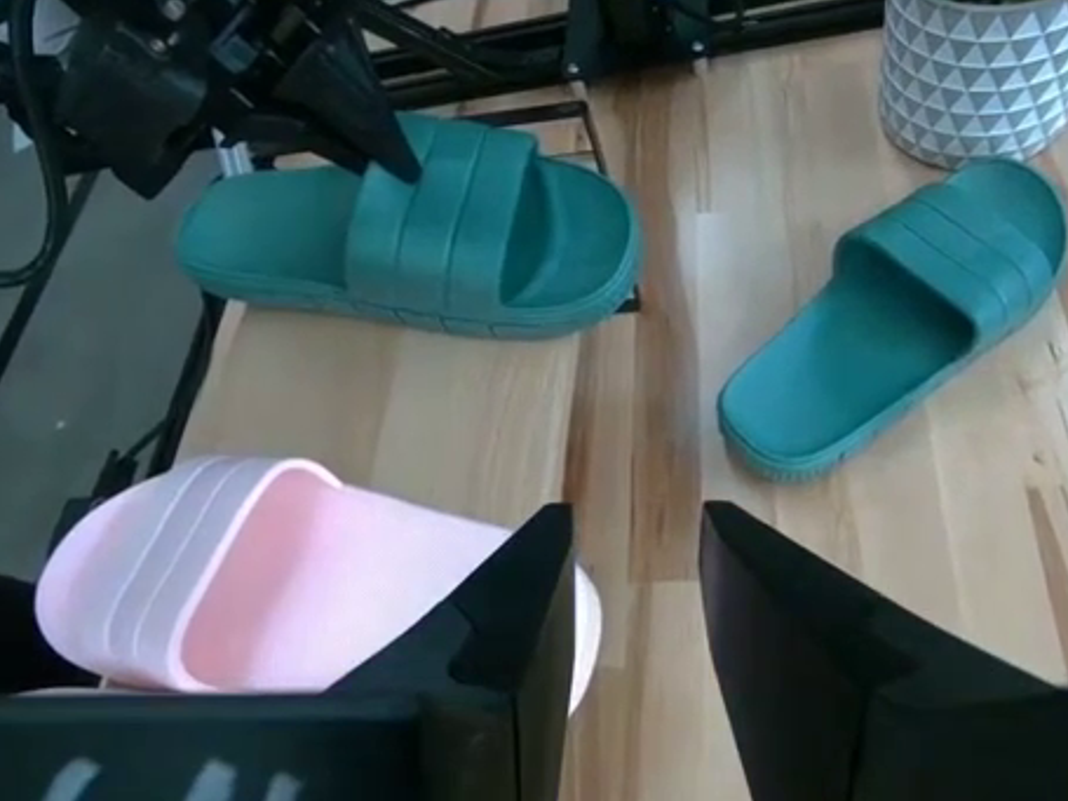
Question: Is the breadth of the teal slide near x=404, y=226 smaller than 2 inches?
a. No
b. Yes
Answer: a

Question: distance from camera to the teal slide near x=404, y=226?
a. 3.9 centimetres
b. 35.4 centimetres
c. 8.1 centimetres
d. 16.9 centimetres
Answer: b

